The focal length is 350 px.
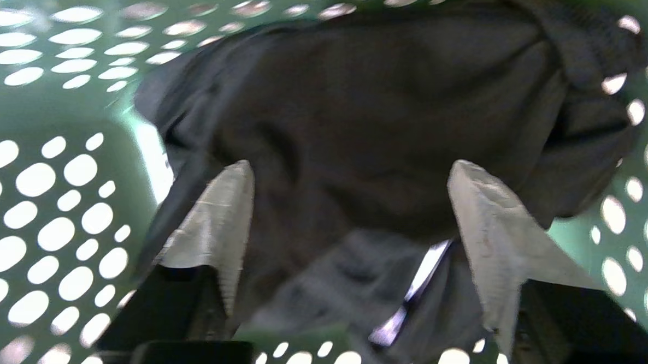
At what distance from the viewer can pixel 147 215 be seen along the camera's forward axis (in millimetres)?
285

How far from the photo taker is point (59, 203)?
0.763 feet

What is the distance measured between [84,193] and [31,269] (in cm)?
5.8

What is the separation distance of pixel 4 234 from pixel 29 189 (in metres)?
0.030

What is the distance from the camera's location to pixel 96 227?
0.831ft

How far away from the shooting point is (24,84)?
0.191 m

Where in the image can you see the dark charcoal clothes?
(381,92)

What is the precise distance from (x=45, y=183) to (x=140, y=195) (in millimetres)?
65

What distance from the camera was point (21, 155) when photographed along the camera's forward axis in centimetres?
21.3

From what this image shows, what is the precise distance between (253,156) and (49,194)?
153 mm

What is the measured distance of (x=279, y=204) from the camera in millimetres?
177

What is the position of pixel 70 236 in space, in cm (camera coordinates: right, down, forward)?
(-17.3, 3.7, 23.8)

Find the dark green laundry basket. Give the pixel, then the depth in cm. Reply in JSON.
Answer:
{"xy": [37, 105], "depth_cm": 20.9}

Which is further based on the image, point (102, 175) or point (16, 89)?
point (102, 175)

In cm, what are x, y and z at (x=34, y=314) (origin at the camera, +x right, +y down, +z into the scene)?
(-17.7, 8.1, 21.2)

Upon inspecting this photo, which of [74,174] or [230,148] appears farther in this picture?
[74,174]

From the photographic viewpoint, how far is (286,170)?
0.180 meters

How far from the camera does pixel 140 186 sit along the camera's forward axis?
0.916 feet

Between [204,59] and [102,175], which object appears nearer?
[204,59]
